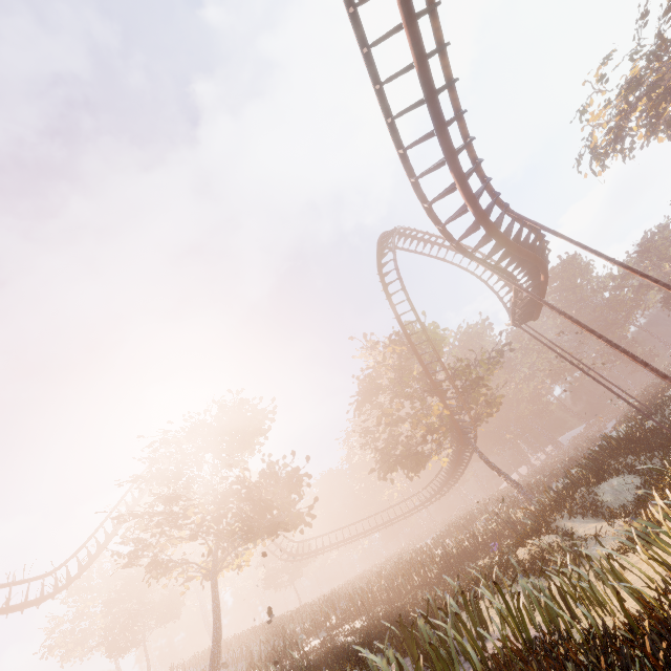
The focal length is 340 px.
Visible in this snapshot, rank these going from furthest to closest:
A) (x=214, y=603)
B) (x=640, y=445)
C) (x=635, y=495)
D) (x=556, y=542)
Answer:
1. (x=214, y=603)
2. (x=640, y=445)
3. (x=635, y=495)
4. (x=556, y=542)

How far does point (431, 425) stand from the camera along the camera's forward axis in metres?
28.1

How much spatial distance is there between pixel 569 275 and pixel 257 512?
74.3 meters

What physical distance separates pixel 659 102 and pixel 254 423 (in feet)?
166

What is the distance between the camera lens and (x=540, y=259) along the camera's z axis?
48.4ft

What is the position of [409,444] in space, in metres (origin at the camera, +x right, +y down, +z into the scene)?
(6.89, 10.12, 31.28)

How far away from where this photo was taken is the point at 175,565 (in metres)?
19.8

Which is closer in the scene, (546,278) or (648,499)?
(648,499)

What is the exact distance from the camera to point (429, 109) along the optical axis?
9.71 m

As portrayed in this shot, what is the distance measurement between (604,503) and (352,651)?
11.9 m

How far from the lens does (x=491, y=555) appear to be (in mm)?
17969

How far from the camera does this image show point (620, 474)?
15297 millimetres

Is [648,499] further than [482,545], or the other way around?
[482,545]

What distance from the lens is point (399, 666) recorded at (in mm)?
5211

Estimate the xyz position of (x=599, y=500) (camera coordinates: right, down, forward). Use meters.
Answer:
(11.10, 6.95, 14.12)

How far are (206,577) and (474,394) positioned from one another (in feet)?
84.3

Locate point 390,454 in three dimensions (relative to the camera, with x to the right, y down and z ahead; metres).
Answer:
(5.14, 11.12, 31.34)

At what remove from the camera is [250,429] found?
2516 cm

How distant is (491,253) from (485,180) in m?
2.79

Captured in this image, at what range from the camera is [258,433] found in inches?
967

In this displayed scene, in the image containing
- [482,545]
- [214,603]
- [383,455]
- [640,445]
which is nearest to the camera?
[640,445]

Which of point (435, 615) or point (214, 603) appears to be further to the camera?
point (214, 603)

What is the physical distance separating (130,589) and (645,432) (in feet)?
173
